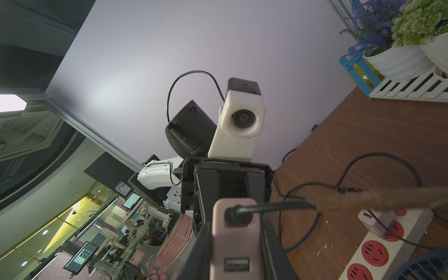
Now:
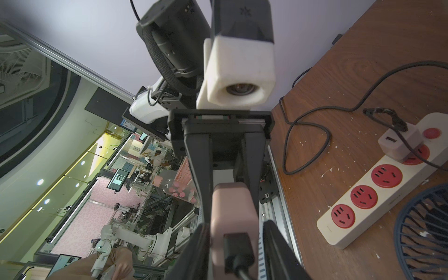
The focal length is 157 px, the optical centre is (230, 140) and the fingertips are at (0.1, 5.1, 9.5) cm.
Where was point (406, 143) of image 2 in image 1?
[378, 220]
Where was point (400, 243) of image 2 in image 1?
out of view
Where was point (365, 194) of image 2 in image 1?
[360, 273]
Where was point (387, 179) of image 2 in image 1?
[376, 256]
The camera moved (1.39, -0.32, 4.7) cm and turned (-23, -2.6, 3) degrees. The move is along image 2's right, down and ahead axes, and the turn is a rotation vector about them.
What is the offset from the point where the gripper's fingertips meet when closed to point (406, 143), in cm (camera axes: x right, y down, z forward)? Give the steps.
Same point in image 1: (378, 220)
Lens distortion: small, but non-square pixels can throw off triangulation
Depth by eye ≈ 20.4 cm
Right of the camera = (x − centre x) × depth / focal length = (406 − 230) × 20.4 / 157 = 22.9 cm
Down from the camera = (y − centre y) × depth / focal length = (143 − 140) × 20.4 / 157 = 0.4 cm
Offset = (right, down, depth) − fingertips = (22.9, 0.4, 20.4) − (0.1, 5.1, 9.5) = (22.8, -4.7, 10.9) cm
Between the fingers? no
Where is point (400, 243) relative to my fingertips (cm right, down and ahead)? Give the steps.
Same point in image 1: out of view, so can't triangulate
Depth by eye ≈ 15.5 cm
Right of the camera ≈ 16.8 cm
Down from the camera ≈ 9.6 cm
Offset = (right, down, depth) − fingertips = (16.8, 9.6, 15.5) − (0.1, 5.1, 9.5) = (16.7, 4.5, 6.0) cm
Between the fingers? no
